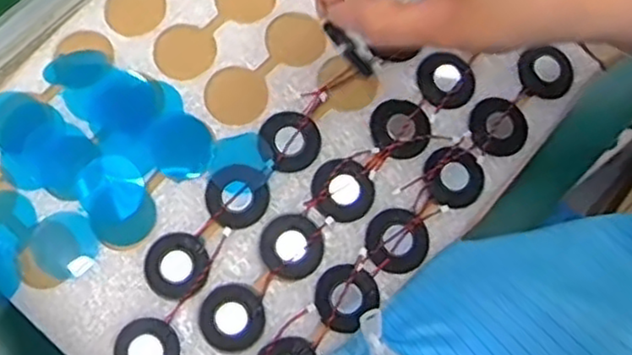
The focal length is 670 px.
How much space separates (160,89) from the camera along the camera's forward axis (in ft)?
1.21

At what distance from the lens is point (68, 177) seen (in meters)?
0.36

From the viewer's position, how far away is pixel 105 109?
1.193 ft

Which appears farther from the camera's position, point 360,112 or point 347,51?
point 360,112

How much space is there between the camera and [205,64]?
0.38 m

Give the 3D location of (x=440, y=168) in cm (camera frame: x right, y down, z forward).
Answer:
(6.9, -0.5, 37.2)

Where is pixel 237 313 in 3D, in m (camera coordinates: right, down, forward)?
(-0.041, 0.070, 0.349)

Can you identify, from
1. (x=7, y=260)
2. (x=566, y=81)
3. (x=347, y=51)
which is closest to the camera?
(x=347, y=51)

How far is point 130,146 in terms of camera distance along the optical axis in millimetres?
361

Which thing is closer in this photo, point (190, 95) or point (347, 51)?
point (347, 51)

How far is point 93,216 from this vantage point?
355 millimetres

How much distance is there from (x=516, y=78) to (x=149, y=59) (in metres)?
0.21

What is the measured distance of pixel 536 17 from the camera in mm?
281

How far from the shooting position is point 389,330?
11.62 inches

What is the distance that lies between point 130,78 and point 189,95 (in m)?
0.03

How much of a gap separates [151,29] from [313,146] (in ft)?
0.38

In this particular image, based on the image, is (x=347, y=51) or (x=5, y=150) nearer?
(x=347, y=51)

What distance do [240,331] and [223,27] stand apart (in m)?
0.17

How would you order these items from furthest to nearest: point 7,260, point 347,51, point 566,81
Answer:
point 566,81 > point 7,260 > point 347,51

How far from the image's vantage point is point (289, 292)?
1.162ft

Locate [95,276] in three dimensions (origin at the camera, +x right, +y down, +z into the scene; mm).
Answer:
(-115, 52, 350)

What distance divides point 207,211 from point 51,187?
8.5 centimetres

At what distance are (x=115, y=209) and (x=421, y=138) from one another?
0.17 m
